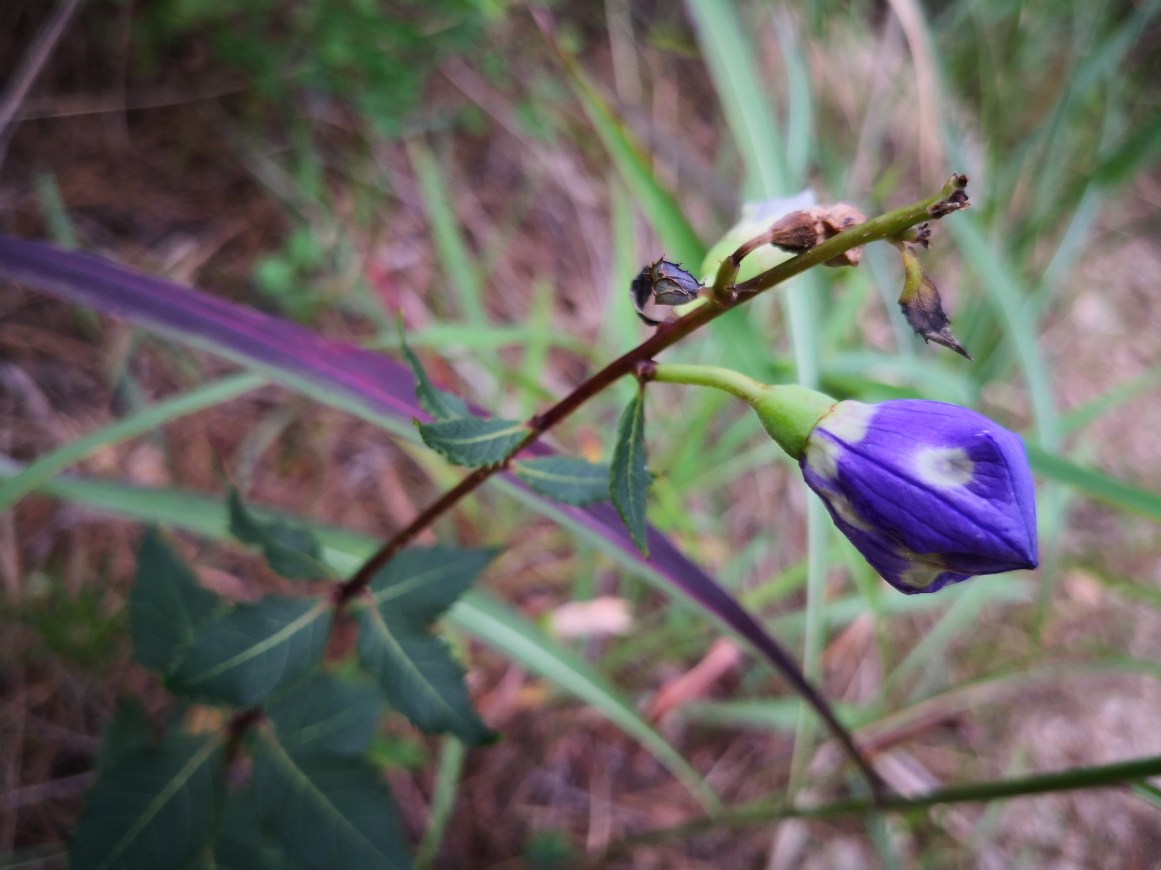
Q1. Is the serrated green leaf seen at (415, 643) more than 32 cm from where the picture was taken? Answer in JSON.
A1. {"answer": false}

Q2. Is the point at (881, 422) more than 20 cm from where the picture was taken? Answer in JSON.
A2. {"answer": false}

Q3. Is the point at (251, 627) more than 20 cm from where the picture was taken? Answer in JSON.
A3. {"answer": false}

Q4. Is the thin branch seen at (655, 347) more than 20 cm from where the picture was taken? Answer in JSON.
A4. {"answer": false}

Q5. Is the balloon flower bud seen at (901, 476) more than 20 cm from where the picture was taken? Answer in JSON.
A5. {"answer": false}

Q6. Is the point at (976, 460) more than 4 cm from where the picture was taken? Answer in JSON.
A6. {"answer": true}

